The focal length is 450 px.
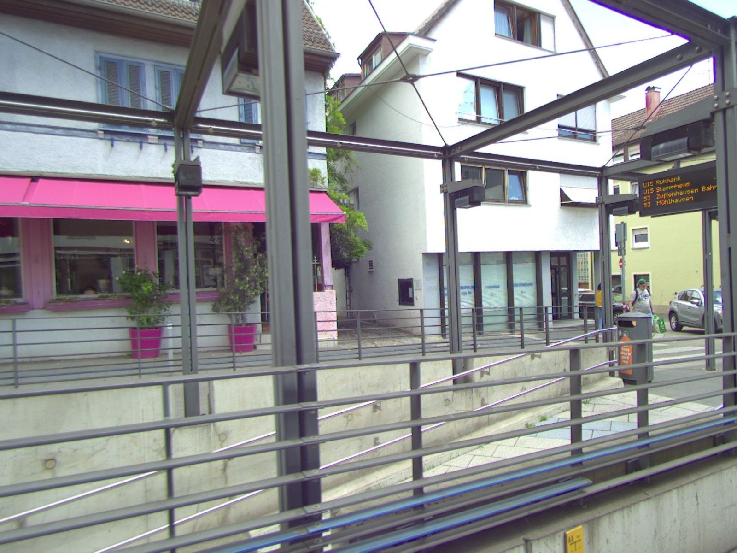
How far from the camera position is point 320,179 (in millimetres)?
11979

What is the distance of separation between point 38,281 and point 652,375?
11569mm

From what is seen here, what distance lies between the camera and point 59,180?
362 inches

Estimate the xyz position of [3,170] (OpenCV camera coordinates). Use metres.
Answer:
(-7.04, -1.97, 9.03)

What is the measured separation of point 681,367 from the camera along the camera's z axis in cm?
794

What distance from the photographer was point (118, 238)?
43.3ft

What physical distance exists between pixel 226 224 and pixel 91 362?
399cm

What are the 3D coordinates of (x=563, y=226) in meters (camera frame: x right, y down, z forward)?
(7.06, -1.76, 16.22)

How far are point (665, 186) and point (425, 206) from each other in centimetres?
787

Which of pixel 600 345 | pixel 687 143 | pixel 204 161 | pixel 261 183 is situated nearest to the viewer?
pixel 261 183

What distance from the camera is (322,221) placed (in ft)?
40.1

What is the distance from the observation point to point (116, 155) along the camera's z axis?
10.0 meters

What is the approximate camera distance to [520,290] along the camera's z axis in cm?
1576

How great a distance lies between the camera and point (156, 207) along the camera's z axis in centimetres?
911

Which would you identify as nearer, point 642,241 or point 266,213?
point 266,213

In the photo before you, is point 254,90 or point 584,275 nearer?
point 254,90

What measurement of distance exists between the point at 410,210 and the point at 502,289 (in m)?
4.24

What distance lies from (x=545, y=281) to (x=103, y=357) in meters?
13.7

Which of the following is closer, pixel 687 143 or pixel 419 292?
pixel 687 143

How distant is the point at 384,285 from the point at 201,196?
749 cm

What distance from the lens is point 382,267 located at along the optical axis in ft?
52.5

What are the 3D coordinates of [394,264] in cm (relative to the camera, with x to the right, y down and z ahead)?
(87, -38, 1514)

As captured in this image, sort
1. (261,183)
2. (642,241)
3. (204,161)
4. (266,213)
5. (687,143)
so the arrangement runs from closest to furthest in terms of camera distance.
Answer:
(261,183), (266,213), (687,143), (204,161), (642,241)
